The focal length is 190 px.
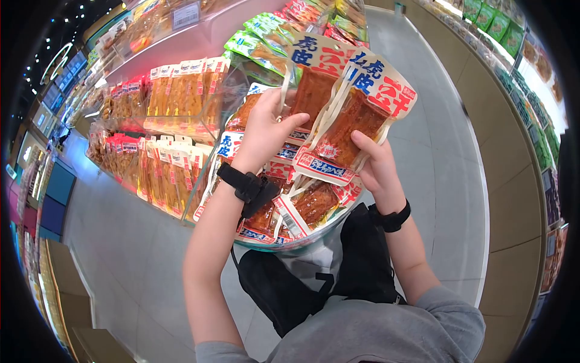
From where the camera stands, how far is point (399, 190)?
0.800ft

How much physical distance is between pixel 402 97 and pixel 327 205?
21.9cm

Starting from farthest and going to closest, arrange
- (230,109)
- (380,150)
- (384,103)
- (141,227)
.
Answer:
(141,227)
(230,109)
(380,150)
(384,103)

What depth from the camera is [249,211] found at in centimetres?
27.4

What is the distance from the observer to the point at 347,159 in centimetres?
25.1

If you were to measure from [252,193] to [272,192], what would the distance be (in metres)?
0.047

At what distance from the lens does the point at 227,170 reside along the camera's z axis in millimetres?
229

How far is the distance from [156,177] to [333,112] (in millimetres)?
427

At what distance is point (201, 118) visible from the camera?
33.9 cm

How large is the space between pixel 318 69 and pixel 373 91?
7.3cm

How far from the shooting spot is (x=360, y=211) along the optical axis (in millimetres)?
310

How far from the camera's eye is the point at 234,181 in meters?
0.222

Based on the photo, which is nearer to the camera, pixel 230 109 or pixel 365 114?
pixel 365 114

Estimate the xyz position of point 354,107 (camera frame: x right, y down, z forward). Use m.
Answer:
(0.077, -0.082, 0.203)

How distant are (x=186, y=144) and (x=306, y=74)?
0.310m

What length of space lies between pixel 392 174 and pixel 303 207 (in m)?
0.159

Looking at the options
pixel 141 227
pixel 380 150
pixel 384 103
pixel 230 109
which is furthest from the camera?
pixel 141 227

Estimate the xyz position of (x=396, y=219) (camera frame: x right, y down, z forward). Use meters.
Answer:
(0.170, 0.068, 0.257)

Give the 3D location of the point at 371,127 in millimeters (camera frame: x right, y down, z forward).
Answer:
(105, -62, 217)

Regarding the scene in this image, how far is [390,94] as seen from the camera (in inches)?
7.33

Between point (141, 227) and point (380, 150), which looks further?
point (141, 227)

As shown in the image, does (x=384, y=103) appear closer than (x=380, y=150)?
Yes

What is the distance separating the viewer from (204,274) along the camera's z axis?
0.728 feet
